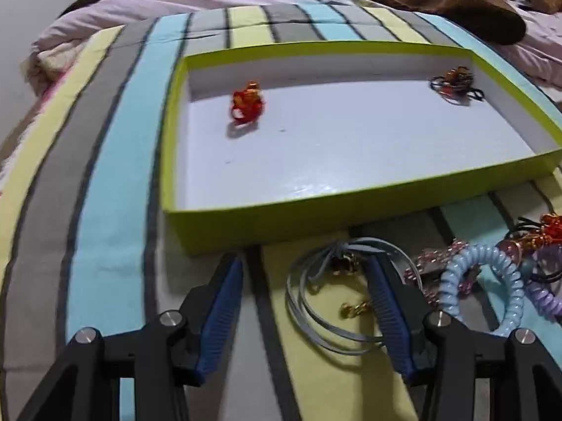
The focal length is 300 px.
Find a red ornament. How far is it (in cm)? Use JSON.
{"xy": [247, 104], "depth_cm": 19.3}
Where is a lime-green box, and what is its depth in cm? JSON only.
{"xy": [259, 221], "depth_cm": 12.5}
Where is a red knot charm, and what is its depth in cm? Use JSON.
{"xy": [553, 230], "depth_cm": 13.1}
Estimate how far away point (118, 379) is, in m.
0.061
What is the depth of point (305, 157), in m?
0.180
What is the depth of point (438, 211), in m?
0.162
